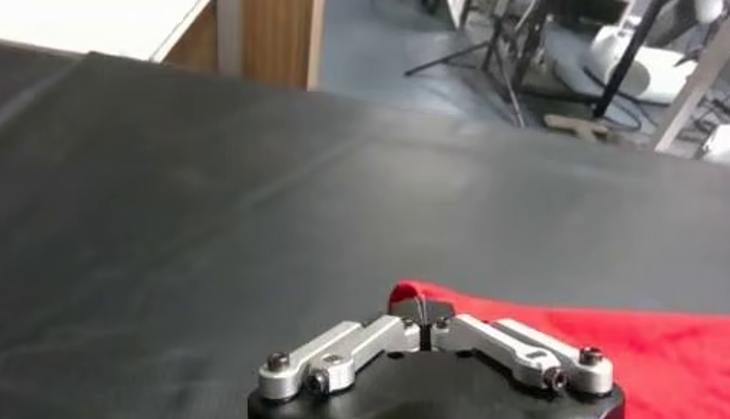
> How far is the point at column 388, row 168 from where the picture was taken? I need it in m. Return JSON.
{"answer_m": 0.330}
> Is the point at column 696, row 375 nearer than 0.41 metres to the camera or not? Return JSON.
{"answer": true}
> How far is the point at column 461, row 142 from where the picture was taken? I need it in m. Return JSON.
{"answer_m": 0.371}
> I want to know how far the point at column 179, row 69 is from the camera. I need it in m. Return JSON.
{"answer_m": 0.377}
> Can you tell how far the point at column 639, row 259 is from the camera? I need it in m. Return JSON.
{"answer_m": 0.304}
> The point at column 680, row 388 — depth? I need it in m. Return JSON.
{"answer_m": 0.232}
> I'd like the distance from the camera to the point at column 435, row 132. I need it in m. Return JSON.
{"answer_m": 0.375}
